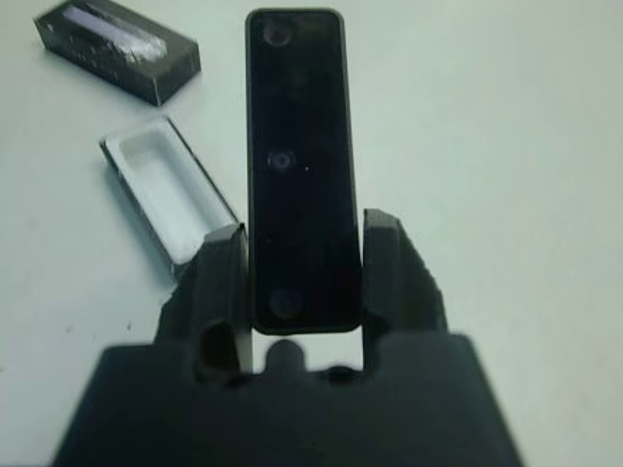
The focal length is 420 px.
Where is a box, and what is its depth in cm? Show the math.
Pixel: (109, 40)
Endpoints: (50, 11), (187, 80)
Size in the image = sqrt((187 - 50)^2 + (80 - 11)^2) = 153 px
Real size: about 11.8 cm
Depth = focal length * real size / size in the image = 420 * 11.8 / 153 = 32.4 cm
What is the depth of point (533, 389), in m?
0.247
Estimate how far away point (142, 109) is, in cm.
31.8
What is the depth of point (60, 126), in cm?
30.2
